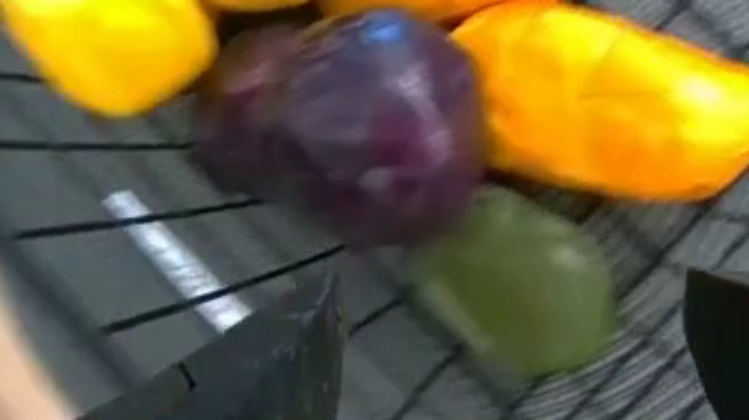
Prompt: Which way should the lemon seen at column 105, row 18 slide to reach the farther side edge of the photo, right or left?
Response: right

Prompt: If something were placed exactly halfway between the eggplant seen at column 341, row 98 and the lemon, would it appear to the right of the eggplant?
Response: no

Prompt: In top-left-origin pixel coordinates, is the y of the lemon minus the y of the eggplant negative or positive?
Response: negative

